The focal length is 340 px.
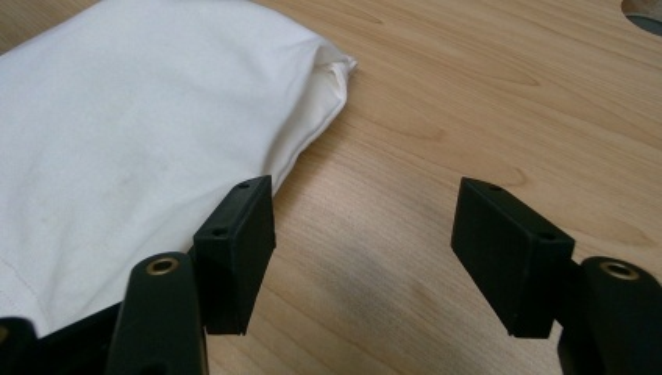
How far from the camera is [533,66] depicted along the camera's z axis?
189 mm

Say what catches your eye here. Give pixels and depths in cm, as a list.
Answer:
- cloth (141, 141): 13.5 cm

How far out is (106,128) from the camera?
0.135m

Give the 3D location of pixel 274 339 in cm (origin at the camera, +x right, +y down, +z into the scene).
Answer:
(-2.0, 5.5, 12.2)

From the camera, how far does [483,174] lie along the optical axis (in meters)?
0.154

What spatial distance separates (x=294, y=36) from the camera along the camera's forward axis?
162 millimetres

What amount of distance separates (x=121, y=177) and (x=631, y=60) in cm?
26.3

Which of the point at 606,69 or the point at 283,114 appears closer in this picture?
the point at 283,114

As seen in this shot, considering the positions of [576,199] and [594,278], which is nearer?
[594,278]

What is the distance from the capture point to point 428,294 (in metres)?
0.128

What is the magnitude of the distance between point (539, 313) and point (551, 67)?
0.169 metres

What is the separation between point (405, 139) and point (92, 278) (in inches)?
5.38

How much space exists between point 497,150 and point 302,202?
95 millimetres

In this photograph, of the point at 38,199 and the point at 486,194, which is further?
the point at 38,199

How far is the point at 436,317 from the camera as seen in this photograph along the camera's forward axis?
0.124 metres

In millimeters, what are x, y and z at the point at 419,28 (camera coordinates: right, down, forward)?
(55, -98, 208)

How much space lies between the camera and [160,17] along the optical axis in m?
0.159

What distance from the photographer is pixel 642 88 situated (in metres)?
0.177
